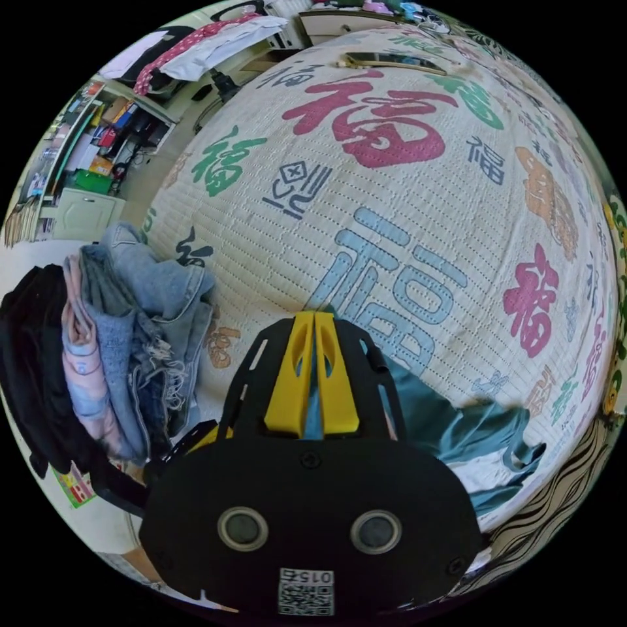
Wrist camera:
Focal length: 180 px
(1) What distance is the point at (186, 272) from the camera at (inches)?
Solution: 6.3 in
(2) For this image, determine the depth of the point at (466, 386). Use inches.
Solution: 6.2 in
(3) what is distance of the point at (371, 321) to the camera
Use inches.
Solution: 6.9 in
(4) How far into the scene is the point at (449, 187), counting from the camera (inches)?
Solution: 5.3 in
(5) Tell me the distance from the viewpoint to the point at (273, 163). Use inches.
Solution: 6.6 in
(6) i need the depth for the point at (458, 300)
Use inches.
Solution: 6.0 in
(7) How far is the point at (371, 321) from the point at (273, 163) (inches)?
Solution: 8.3 in
